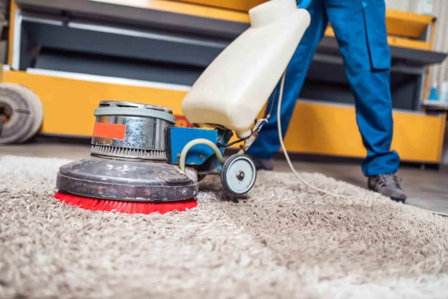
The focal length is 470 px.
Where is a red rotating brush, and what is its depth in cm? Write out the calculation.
Position in the image: (124, 205)
Edge pixels: (54, 197), (195, 206)
Size in the image = sqrt((195 - 54)**2 + (206 - 197)**2) = 141 px
Physical size ~ 41.5 cm
Depth = focal length * physical size / size in the image = 470 * 41.5 / 141 = 138.3 cm
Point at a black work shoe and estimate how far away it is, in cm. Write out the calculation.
Position in the image: (387, 186)
Edge pixels: (369, 177), (407, 196)
Size in the image = sqrt((407 - 369)**2 + (196 - 177)**2) = 42 px
Physical size ~ 18.8 cm
Depth = focal length * physical size / size in the image = 470 * 18.8 / 42 = 210.4 cm
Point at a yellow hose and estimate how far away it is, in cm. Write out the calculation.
Position in the image: (195, 143)
Edge pixels: (180, 155), (217, 147)
Size in the image = sqrt((217 - 180)**2 + (155 - 147)**2) = 38 px
Physical size ~ 12.1 cm
Depth = focal length * physical size / size in the image = 470 * 12.1 / 38 = 149.7 cm
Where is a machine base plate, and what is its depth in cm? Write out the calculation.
Position in the image: (127, 180)
Edge pixels: (57, 176), (197, 184)
Size in the image = sqrt((197 - 57)**2 + (184 - 176)**2) = 140 px
Physical size ~ 40.8 cm
Depth = focal length * physical size / size in the image = 470 * 40.8 / 140 = 137.0 cm
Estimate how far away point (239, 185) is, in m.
1.574
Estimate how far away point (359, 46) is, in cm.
207.0
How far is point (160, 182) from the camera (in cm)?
136.1
